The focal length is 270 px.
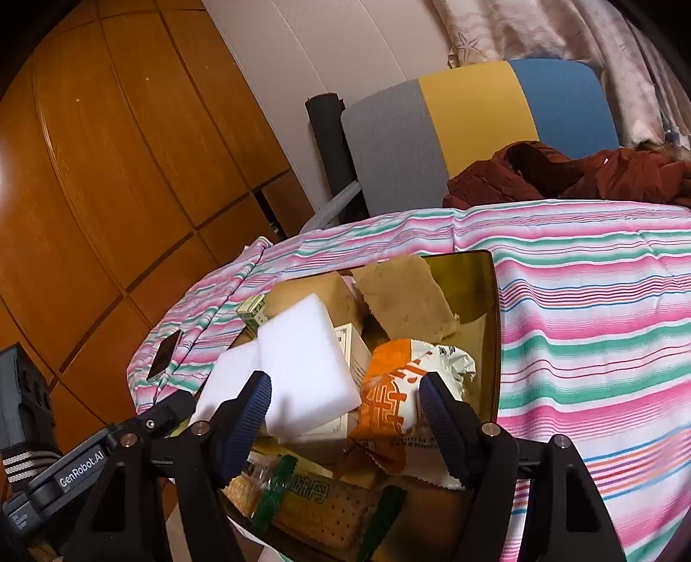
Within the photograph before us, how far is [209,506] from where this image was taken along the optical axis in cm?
4.2

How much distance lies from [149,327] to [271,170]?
3.270 feet

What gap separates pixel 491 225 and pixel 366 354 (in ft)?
0.961

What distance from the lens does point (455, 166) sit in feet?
2.613

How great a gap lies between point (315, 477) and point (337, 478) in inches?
0.68

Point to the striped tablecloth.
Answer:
(582, 346)

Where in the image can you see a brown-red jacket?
(561, 172)

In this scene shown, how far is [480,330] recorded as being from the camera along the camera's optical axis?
0.714 ft

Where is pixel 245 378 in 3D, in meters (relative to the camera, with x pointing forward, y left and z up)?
(0.188, 0.076, -0.057)

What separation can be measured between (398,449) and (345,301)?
0.142m

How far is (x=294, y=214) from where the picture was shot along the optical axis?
4.591 feet

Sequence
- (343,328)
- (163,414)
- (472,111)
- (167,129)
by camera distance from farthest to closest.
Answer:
(167,129), (472,111), (343,328), (163,414)

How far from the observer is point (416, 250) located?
1.207ft

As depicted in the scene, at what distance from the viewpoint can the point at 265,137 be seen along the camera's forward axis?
1.217m

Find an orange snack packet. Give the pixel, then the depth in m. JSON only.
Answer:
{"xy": [388, 389], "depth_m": 0.144}

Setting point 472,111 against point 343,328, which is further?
point 472,111

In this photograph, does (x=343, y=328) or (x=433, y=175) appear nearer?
(x=343, y=328)

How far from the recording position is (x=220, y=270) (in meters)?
0.814

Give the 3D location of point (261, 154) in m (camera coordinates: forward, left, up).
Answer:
(1.198, 0.435, 0.787)

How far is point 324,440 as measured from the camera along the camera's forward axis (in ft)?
0.477
